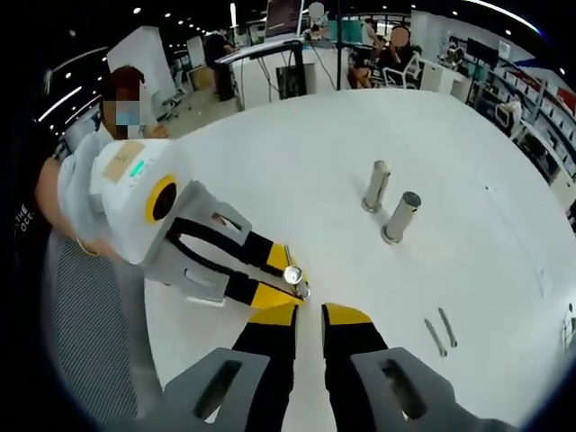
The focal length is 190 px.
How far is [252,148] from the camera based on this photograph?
12.58 inches

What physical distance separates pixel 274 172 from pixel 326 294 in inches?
7.39

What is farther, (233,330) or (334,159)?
(334,159)

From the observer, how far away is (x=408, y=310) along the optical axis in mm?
150

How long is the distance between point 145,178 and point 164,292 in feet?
0.612

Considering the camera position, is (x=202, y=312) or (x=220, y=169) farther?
(x=220, y=169)

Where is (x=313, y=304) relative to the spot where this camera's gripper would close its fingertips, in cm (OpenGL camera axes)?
(0.9, -1.8, -4.2)

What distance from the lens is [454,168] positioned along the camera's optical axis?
0.839ft

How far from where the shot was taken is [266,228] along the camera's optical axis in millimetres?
221

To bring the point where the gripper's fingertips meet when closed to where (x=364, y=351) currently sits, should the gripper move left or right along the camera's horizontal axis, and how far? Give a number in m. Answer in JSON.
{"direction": "right", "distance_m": 0.019}

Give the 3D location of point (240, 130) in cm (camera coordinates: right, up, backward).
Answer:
(-13.0, 19.7, -37.2)

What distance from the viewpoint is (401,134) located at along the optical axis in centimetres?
31.9

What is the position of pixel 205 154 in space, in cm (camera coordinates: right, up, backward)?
(-19.0, 13.1, -33.4)

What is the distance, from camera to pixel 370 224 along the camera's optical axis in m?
0.210

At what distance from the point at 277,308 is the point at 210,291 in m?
0.054

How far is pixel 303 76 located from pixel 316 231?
2.507 ft

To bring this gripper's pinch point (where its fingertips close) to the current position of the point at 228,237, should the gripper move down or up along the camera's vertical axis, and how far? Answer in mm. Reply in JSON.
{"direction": "up", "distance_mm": 48}

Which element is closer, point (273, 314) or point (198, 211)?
point (273, 314)

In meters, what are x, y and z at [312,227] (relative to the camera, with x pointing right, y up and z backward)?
(0.014, -0.008, -0.216)

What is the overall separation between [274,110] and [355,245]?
38.8 centimetres

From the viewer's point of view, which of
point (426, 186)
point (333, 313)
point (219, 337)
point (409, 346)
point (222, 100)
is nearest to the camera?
point (333, 313)

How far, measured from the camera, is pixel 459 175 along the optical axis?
245 mm

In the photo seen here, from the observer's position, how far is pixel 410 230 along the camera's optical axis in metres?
0.200

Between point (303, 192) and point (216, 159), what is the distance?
18.8 centimetres

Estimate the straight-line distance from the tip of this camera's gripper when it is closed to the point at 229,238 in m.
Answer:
0.077

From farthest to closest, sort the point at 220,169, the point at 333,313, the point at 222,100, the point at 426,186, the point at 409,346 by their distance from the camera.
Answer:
the point at 222,100, the point at 220,169, the point at 426,186, the point at 409,346, the point at 333,313

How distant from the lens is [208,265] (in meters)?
0.125
